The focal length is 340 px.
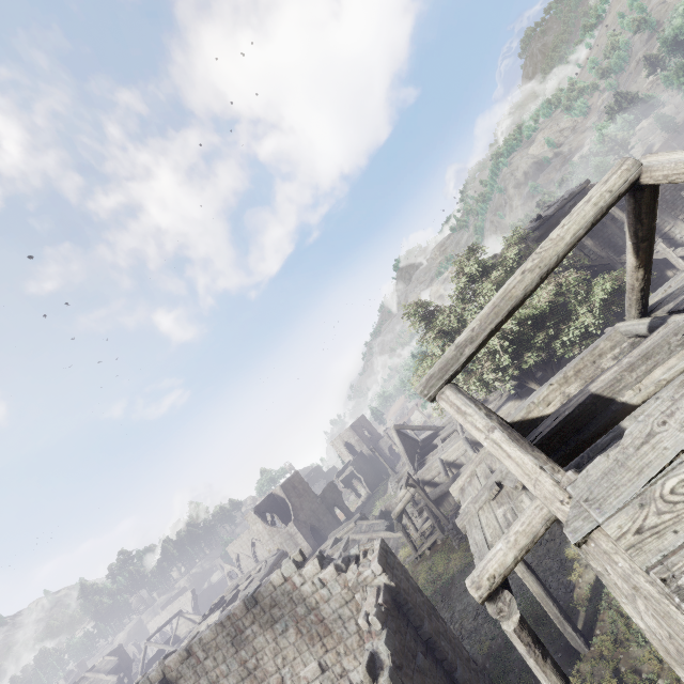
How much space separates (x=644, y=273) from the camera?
7.31m

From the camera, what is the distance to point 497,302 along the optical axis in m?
6.03

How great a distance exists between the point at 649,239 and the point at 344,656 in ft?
46.6

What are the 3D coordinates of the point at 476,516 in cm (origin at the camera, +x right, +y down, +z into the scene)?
(317, 414, 809)

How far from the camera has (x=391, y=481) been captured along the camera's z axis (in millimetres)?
44094

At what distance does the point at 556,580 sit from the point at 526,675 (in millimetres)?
3383

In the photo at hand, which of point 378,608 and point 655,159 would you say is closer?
point 655,159

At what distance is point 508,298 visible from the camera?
19.5 feet

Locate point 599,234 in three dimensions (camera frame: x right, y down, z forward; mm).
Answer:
(17439, -7287, 23203)

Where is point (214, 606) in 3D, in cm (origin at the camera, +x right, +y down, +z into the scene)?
(-1277, 2644, 3419)

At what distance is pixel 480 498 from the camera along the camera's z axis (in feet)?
27.3

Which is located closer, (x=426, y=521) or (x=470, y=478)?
(x=470, y=478)

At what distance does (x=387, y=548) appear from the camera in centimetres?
1164

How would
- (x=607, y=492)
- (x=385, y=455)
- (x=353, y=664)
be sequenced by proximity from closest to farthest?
(x=607, y=492) < (x=353, y=664) < (x=385, y=455)

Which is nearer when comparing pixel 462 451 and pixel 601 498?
pixel 601 498

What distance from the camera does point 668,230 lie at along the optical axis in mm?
22000

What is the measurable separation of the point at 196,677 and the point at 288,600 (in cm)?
499

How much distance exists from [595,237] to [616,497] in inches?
1031

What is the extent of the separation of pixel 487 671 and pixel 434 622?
139 inches

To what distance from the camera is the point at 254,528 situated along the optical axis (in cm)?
4219

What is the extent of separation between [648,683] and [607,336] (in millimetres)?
8267

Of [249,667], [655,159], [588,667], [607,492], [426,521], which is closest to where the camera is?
[607,492]

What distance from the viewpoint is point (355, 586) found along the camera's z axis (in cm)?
1081
